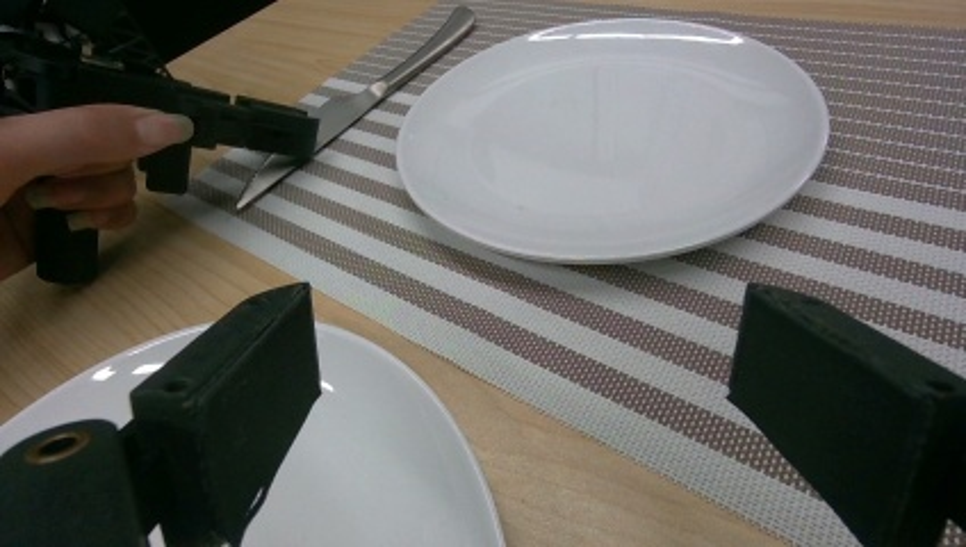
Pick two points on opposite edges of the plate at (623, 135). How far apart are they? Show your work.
Physical size: about 19.3 cm
Opposite edges: (399, 140), (825, 140)
Size in pixels = 825 - 399 = 426 px
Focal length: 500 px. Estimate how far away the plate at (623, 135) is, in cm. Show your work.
Depth = focal length * physical size / size in pixels = 500 * 19.3 / 426 = 22.7 cm
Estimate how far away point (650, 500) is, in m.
0.14
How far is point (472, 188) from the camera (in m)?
0.24
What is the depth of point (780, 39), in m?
0.29
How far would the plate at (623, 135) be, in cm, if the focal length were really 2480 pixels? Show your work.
Depth = focal length * physical size / size in pixels = 2480 * 19.3 / 426 = 112.4 cm
